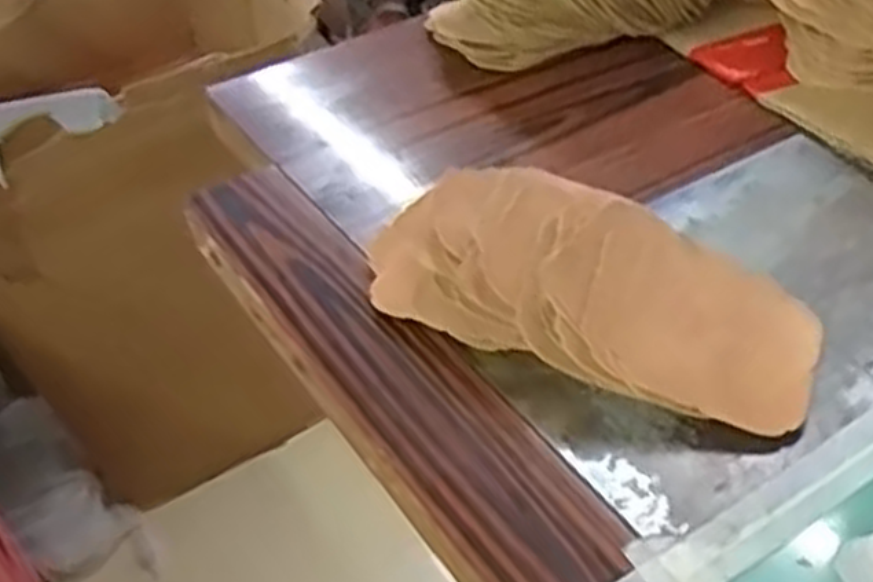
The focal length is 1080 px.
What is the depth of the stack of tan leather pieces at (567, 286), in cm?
46.5
